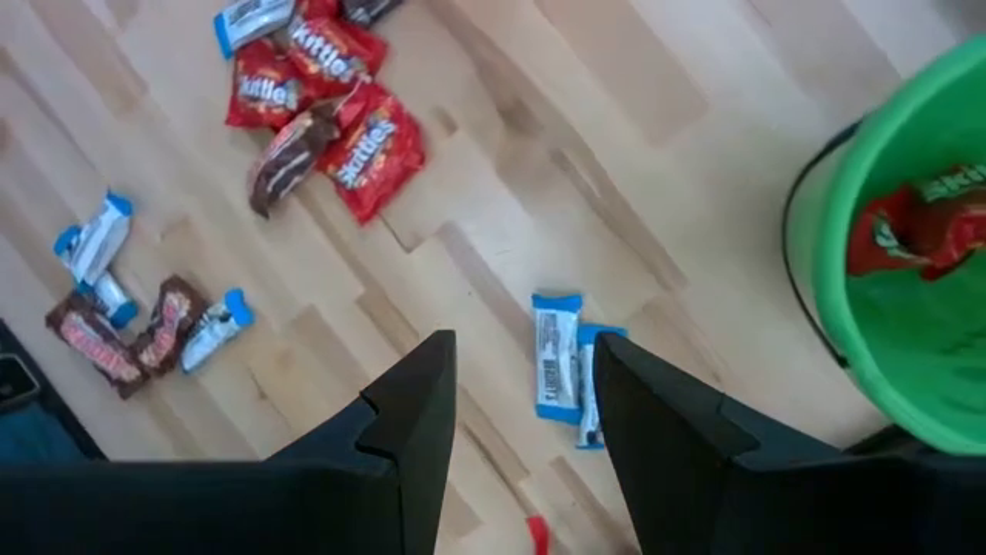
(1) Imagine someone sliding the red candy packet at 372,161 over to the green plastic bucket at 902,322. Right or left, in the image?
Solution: right
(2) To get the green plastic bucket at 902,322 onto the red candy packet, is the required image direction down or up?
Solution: up
